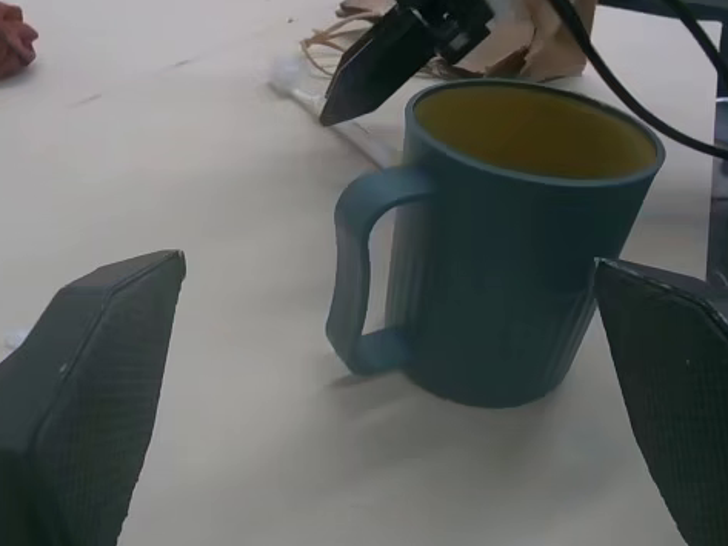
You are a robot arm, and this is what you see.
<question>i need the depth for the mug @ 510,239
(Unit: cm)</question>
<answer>17.4 centimeters</answer>
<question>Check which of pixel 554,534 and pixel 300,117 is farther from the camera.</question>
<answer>Pixel 300,117</answer>
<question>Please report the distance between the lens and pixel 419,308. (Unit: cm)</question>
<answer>20.3 centimeters</answer>
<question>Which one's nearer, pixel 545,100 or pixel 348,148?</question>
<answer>Pixel 545,100</answer>
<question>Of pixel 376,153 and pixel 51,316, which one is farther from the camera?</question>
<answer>Pixel 376,153</answer>
